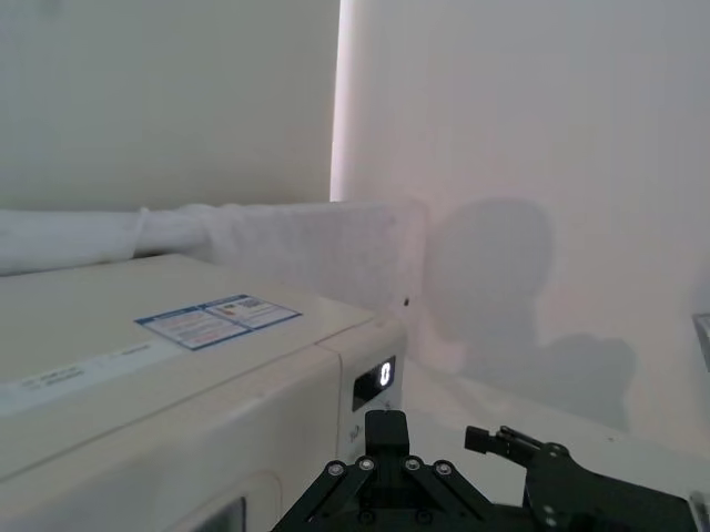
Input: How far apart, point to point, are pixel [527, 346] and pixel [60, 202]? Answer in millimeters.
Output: 858 mm
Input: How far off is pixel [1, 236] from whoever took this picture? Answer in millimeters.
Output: 358 mm
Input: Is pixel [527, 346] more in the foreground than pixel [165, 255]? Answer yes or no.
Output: no
